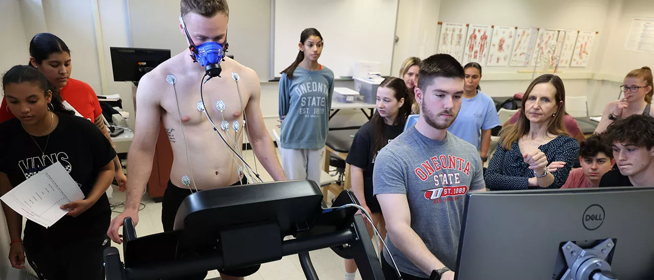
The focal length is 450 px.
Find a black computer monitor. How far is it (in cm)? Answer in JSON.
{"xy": [135, 62], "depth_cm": 380.6}
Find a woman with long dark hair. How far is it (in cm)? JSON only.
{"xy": [305, 109], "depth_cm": 307.7}
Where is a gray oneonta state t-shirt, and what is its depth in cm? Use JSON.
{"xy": [429, 191], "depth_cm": 154.9}
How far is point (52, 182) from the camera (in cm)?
170.9
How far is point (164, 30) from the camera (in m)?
4.621
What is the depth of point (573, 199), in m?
1.058
